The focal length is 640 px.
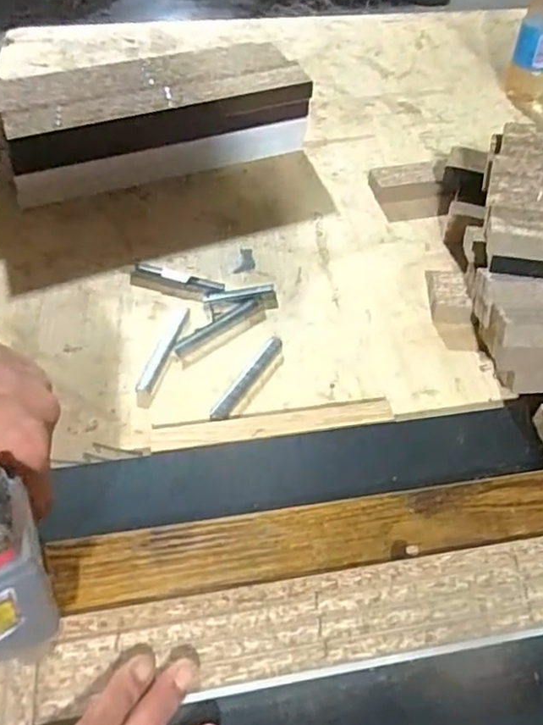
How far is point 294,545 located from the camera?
0.403 meters

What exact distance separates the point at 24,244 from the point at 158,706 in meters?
0.437

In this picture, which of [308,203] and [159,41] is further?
[159,41]

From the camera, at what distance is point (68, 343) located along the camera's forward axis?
54.4 centimetres

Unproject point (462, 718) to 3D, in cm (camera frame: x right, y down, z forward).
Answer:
(10.5, 19.5, 35.9)

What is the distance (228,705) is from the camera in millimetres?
361

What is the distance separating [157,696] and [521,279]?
0.389m

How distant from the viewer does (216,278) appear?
58.9 cm

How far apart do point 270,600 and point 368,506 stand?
88 mm

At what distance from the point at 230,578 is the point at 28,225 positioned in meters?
0.415

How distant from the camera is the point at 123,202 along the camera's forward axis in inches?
26.07

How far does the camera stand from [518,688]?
368 mm

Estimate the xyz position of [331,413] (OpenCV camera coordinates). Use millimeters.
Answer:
(47, 39, 493)

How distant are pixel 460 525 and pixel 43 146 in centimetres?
50.1

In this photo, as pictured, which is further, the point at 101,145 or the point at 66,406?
the point at 101,145

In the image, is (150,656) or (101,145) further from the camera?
(101,145)

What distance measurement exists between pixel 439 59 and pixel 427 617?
81.2 centimetres

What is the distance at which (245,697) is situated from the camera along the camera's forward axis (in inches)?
14.27

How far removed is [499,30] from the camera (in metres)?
0.969

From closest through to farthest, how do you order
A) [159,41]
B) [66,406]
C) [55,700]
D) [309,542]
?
[55,700]
[309,542]
[66,406]
[159,41]

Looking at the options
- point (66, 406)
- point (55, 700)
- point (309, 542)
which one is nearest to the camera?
point (55, 700)

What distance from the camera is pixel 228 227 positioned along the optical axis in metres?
0.642

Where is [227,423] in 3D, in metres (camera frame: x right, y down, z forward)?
(-0.033, 0.045, 0.486)
